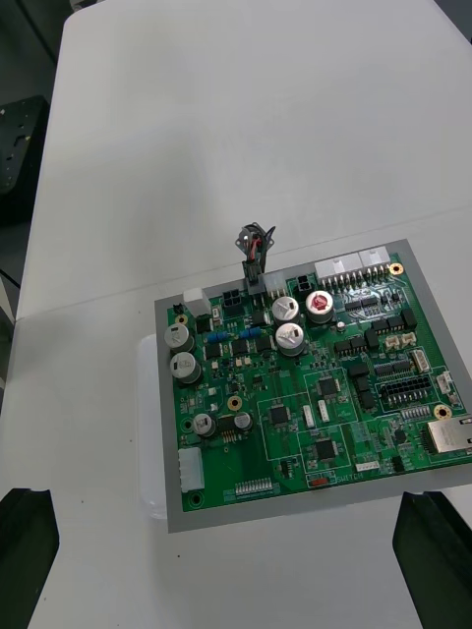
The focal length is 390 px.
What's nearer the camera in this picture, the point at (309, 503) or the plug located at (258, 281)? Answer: I'd say the point at (309, 503).
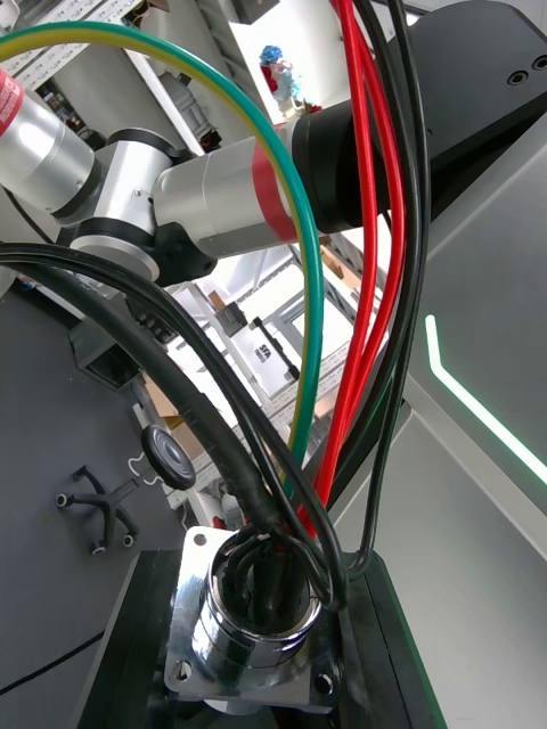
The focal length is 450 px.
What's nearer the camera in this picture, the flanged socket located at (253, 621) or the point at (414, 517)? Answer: I'd say the flanged socket located at (253, 621).
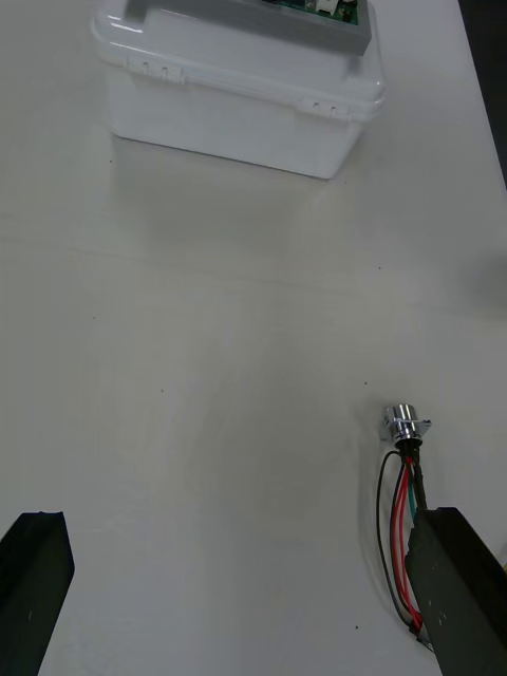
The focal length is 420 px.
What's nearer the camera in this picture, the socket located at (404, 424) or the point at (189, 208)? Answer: I'd say the socket located at (404, 424).
